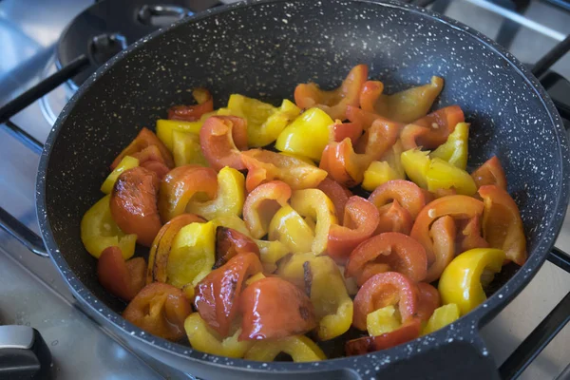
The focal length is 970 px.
Estimate the distance between the camera and the sliced bell pepper seen at (279, 170).
a: 8.7 cm
b: 28.4 cm
c: 51.4 cm
d: 15.7 cm
Answer: c
Compute the depth of the yellow pepper strip seen at (321, 291) in camera coordinates.
a: 83.2 cm
b: 46.6 cm
c: 148.7 cm
Answer: b
How far does the orange pepper strip seen at (503, 223) lie from the point of view of this shot?
a: 15.1 cm
b: 27.1 cm
c: 48.6 cm
Answer: c
In terms of distance from the camera, does the spot at pixel (496, 81) exceed the spot at pixel (463, 276)?
a: No
b: Yes
Answer: b
I'd like the distance from the camera to the spot at pixel (405, 211).
a: 14.6 cm
b: 48.8 cm
c: 32.7 cm
d: 21.9 cm
Answer: b
How far does the sliced bell pepper seen at (279, 170) sit from the yellow pepper strip seen at (321, 291)?
a: 15.2 cm
b: 7.9 cm
Answer: b
For the log: distance between the spot at pixel (463, 276) and the orange pepper strip seen at (503, 223)?
a: 2.1 cm
b: 3.2 cm
c: 4.8 cm
Answer: c
